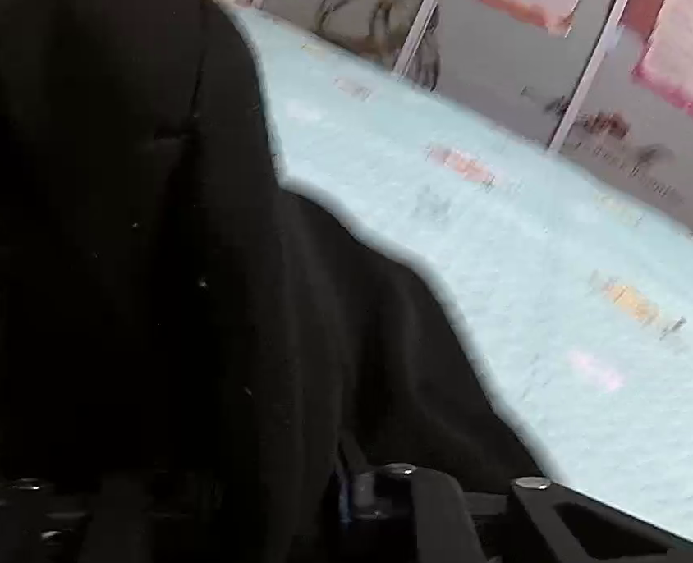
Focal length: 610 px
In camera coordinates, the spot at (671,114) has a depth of 209.7 cm.
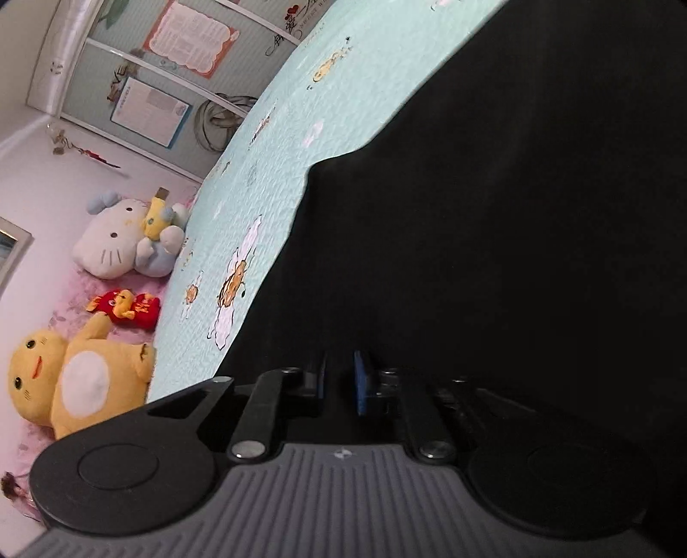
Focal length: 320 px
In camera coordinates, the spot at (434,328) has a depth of 14.1 cm.
